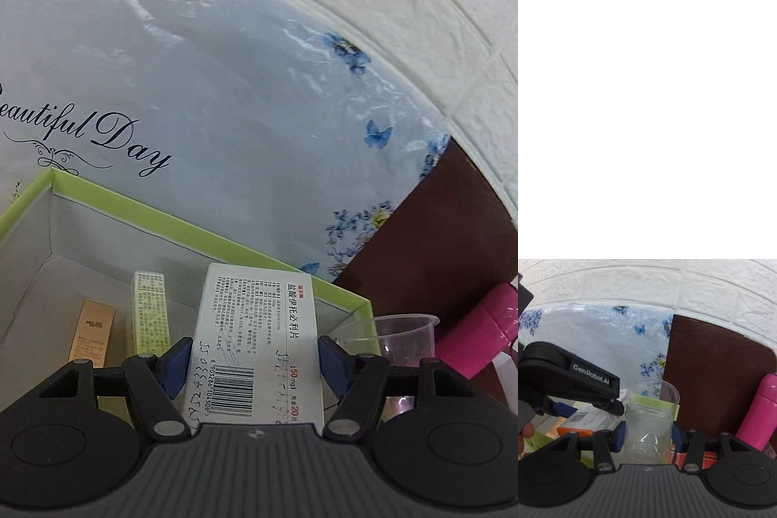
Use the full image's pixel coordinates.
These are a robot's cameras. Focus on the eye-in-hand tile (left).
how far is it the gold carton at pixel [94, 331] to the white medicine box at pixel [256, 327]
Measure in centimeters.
That's roughly 11.2 cm.

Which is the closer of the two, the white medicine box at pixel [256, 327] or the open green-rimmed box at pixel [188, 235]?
The white medicine box is closer.

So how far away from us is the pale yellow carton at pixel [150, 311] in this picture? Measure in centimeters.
Maybe 17.1 cm.

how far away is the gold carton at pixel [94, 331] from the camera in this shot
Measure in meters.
Maybe 0.172 m.

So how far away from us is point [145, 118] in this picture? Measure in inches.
Estimated at 6.1 in.

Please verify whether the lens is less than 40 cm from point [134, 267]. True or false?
true

